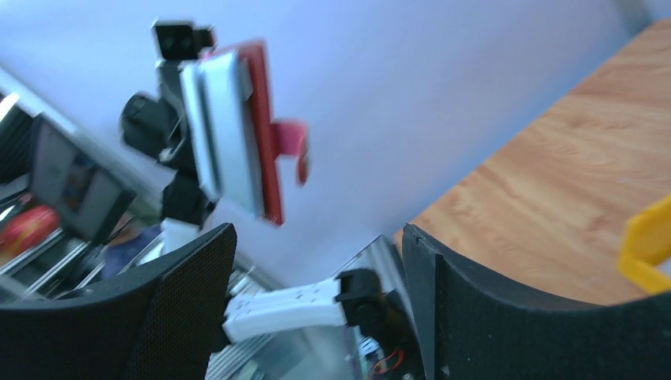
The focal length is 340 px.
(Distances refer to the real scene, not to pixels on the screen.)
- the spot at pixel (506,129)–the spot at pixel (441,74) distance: 20.6 cm
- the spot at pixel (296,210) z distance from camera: 82.7 cm
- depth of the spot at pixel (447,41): 71.1 cm
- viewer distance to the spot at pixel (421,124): 77.0 cm
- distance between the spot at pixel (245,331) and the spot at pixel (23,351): 54.6 cm
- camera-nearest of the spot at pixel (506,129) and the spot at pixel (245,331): The spot at pixel (245,331)
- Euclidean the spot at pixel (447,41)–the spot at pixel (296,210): 50.2 cm
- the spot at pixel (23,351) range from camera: 5.2 cm
